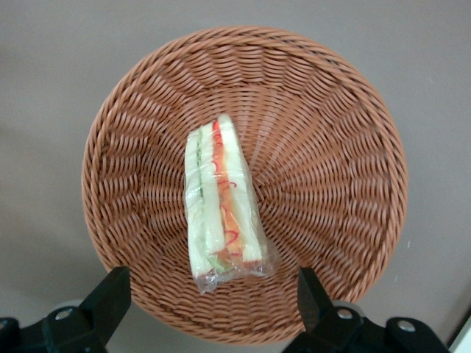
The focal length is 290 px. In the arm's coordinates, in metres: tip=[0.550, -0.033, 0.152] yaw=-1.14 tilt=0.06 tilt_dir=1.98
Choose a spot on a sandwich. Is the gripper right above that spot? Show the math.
Sandwich: pixel (221, 207)
Going straight down, the gripper lands at: (220, 254)
Error right in the image ≈ -0.001 m
Error up in the image ≈ 0.026 m
Image right, in the arm's axes = (cos(yaw), sin(yaw)) = (cos(-1.14), sin(-1.14)) = (0.418, -0.909)
Image up, in the arm's axes = (-sin(yaw), cos(yaw)) = (0.909, 0.418)
Move = error right × image right + error up × image up = -0.001 × (0.418, -0.909) + 0.026 × (0.909, 0.418) = (0.023, 0.012) m
Goal = tip + move = (0.550, -0.033) + (0.023, 0.012) = (0.573, -0.021) m
Distance to move = √(0.023² + 0.012²) = 0.026 m
Lined up (within 0.02 m)? 0.026 ≥ 0.02, so no
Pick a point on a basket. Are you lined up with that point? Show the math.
Basket: pixel (147, 110)
Going straight down, the gripper lands at: (220, 254)
Error right in the image ≈ -0.079 m
Error up in the image ≈ 0.101 m
Image right, in the arm's axes = (cos(yaw), sin(yaw)) = (cos(-1.14), sin(-1.14)) = (0.418, -0.909)
Image up, in the arm's axes = (-sin(yaw), cos(yaw)) = (0.909, 0.418)
Move = error right × image right + error up × image up = -0.079 × (0.418, -0.909) + 0.101 × (0.909, 0.418) = (0.059, 0.114) m
Goal = tip + move = (0.550, -0.033) + (0.059, 0.114) = (0.609, 0.081) m
Distance to move = √(0.059² + 0.114²) = 0.128 m
Lined up (within 0.02 m)? 0.128 ≥ 0.02, so no
